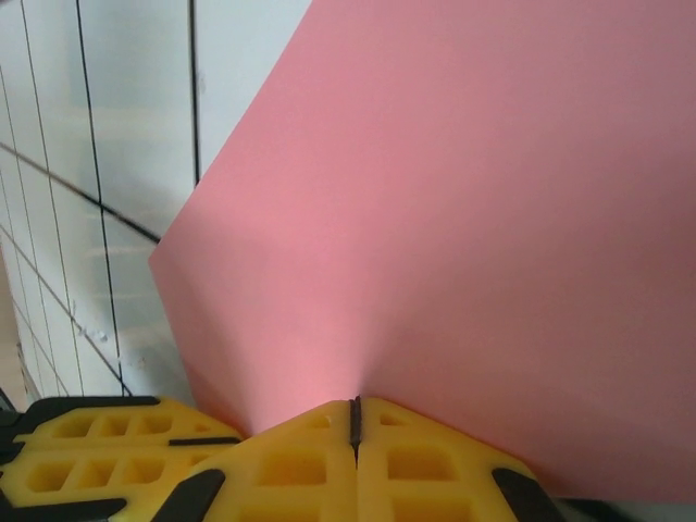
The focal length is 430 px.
quick q: pixel (x=437, y=358) under 200 millimeters from the cam? Yes or no? -> Yes
please estimate depth for pixel (x=213, y=435) -> 136 millimeters
Range to pixel (x=586, y=489)? -> 64 millimeters
the depth at pixel (x=493, y=173)? -> 65 millimeters
At what distance from the camera does pixel (x=421, y=27) appear? -> 68 millimeters
Where along the depth axis is pixel (x=286, y=27), counting from the camera? -> 91 millimeters
What's the distance from my viewpoint to pixel (x=459, y=301)? -> 73 millimeters
Estimate the real-world distance between pixel (x=586, y=489) and pixel (x=493, y=173). -> 50 millimeters
